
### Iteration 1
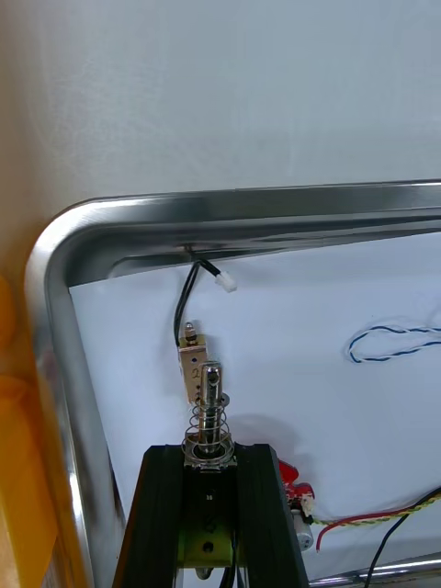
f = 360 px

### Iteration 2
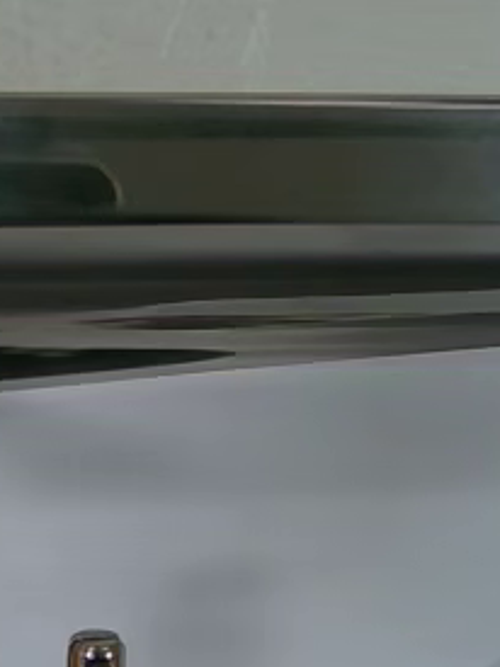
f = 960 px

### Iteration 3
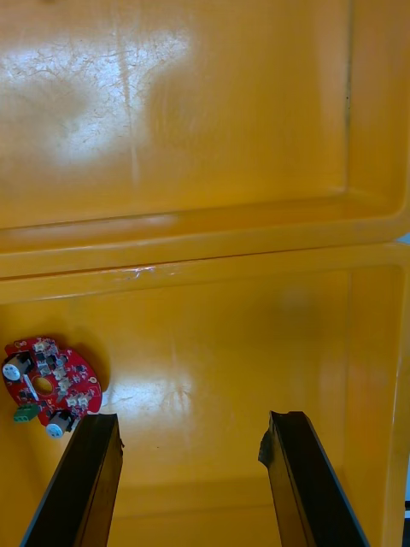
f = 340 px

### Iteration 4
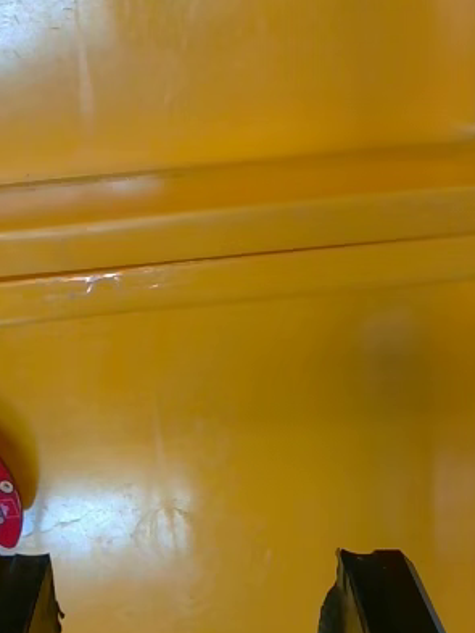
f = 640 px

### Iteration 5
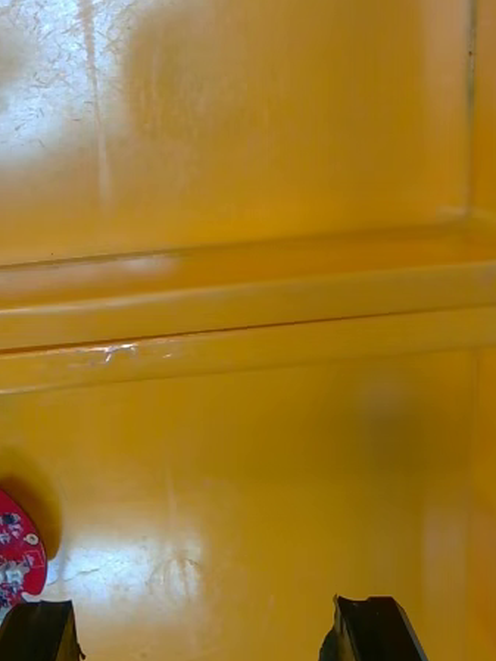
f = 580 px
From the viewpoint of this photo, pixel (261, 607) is 12 inches away.
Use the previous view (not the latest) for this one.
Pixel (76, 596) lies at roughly 13 inches from the camera.
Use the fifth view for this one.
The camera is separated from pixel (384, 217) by 10 inches.
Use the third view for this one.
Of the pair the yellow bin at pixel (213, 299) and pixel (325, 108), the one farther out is the yellow bin at pixel (213, 299).
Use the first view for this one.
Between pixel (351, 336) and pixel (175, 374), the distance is 4 inches.
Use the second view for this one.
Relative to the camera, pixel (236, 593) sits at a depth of 5 inches.
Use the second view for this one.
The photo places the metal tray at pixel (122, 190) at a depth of 4 inches.
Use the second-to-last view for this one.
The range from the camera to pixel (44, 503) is 12 inches.
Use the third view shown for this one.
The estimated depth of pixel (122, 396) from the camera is 12 inches.
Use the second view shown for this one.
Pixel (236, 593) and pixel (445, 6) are 3 inches apart.
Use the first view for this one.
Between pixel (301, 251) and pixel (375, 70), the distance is 4 inches.
